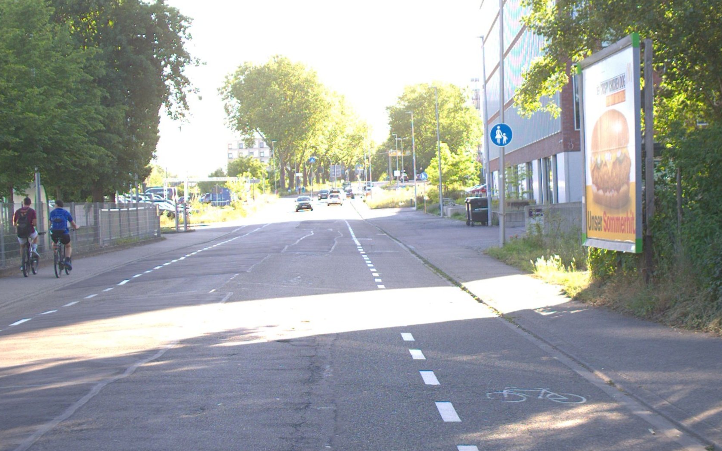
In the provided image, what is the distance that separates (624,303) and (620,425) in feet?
33.3

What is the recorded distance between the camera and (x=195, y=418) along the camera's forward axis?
10.4 m

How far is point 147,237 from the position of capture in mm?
59379

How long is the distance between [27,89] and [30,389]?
74.1 ft

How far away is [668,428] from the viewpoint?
10265 millimetres

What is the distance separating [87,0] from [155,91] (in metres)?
4.04

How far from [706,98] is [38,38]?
915 inches

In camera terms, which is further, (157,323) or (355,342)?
(157,323)

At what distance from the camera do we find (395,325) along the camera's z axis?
61.9 feet

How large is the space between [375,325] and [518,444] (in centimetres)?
945

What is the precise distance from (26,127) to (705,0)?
1980 cm

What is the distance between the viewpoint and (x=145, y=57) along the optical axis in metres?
52.5

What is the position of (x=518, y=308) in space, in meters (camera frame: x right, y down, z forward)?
(2.45, 1.28, 22.89)

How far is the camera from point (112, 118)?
153 ft

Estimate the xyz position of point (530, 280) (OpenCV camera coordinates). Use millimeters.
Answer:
(3442, 1111, 29967)

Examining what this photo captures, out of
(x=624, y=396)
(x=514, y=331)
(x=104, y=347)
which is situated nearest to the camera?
(x=624, y=396)

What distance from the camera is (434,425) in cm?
1016

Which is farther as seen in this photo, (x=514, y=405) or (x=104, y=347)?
(x=104, y=347)

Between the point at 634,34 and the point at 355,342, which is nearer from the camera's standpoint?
the point at 355,342

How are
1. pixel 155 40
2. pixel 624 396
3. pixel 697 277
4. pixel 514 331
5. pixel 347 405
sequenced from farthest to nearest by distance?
pixel 155 40, pixel 514 331, pixel 697 277, pixel 624 396, pixel 347 405

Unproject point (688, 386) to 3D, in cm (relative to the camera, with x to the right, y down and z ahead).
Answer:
(269, 132, 1212)

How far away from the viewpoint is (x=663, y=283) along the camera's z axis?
18.9m

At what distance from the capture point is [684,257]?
18190mm
